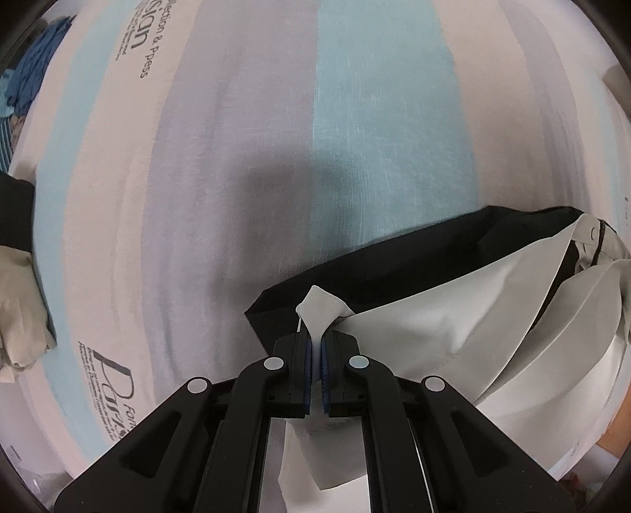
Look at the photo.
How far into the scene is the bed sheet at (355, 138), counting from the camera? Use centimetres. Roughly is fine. Approximately 17 cm.
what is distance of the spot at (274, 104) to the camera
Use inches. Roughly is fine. Approximately 6 in.
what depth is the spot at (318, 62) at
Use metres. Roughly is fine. Approximately 0.16 m.
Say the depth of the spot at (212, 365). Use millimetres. Approximately 167 mm.
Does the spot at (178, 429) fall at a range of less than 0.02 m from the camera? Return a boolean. False
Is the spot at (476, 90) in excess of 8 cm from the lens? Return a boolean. True
